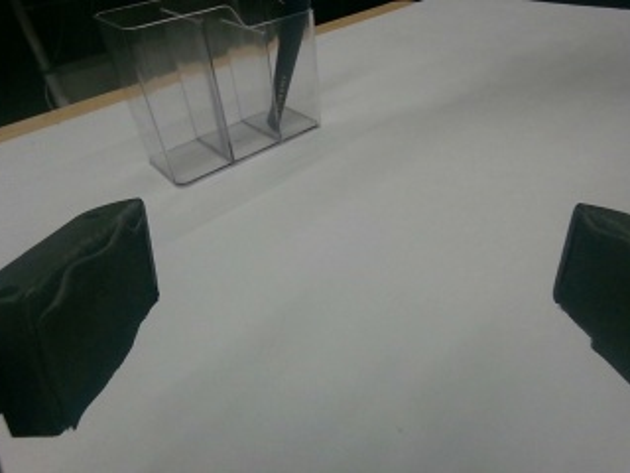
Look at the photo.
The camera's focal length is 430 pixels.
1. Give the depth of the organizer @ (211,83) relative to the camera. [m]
0.268 meters
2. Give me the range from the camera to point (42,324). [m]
0.063 meters
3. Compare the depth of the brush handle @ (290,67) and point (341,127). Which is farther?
point (341,127)
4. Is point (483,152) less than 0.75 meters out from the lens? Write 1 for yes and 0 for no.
1
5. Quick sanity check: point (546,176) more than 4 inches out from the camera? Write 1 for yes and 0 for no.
1
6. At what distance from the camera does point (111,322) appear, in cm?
7.8 centimeters
